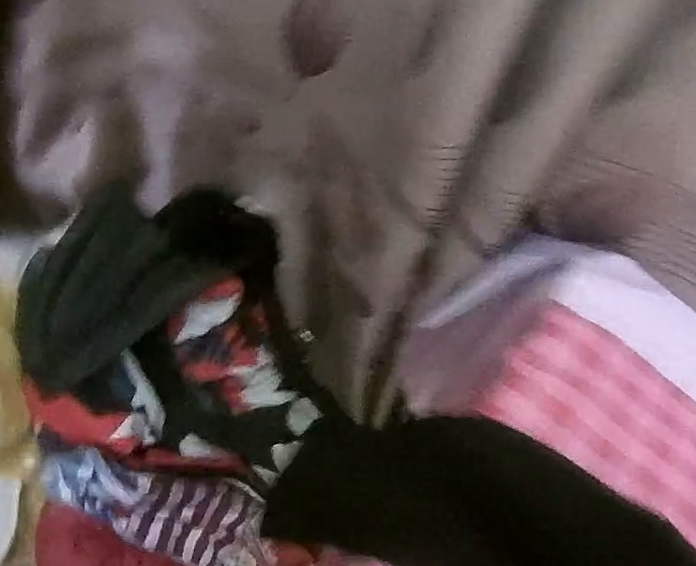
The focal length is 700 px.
- Is the distance from the camera to point <573, 208> smaller than the distance from the camera to point <100, 488>?
- yes
- What's the distance to point <142, 261> from the camera position?
- ~0.565 meters
- Guess how far point <382, 194> is from the lens.
- ~0.430 meters
- I want to know how far point <585, 361> is from the camera.
- ~0.306 meters
- Where along the depth axis is point <168, 558>, counting from the camera?
- ~0.524 meters
